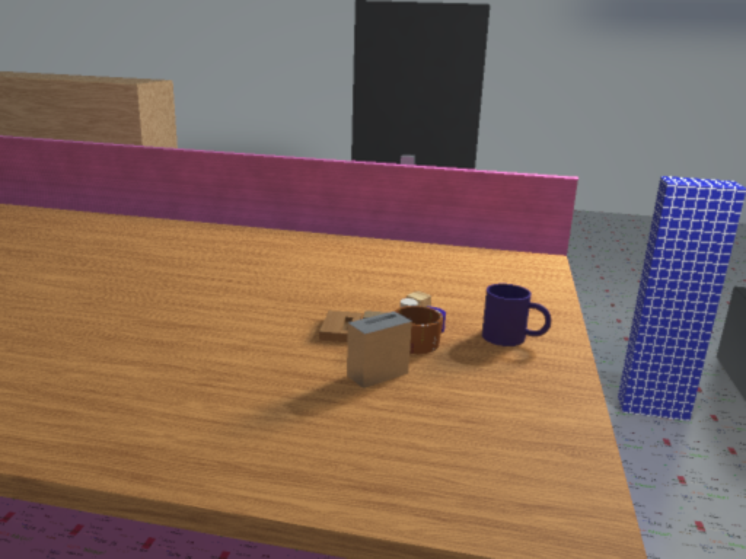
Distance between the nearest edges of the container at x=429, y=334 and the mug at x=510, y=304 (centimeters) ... 7.1 centimeters
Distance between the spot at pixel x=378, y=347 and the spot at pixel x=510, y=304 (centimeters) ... 23.1 centimeters
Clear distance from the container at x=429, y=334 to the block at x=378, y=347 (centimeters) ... 3.5 centimeters
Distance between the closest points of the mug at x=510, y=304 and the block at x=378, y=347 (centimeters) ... 16.5 centimeters
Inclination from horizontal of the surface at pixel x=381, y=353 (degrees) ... 90°
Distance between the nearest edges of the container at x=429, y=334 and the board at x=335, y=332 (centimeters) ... 5.5 centimeters
